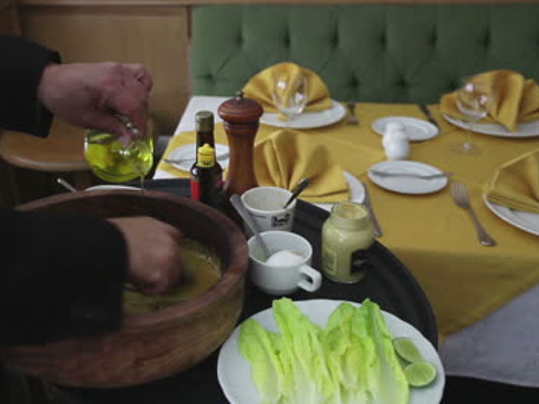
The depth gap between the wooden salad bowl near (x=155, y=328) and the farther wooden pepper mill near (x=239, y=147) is 0.4 m.
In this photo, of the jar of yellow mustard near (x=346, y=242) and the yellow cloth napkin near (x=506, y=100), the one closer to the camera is the jar of yellow mustard.
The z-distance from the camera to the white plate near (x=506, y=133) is 1.8 m.
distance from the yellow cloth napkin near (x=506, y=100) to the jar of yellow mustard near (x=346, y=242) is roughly 0.9 m
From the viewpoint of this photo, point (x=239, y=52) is 2.5 m away.
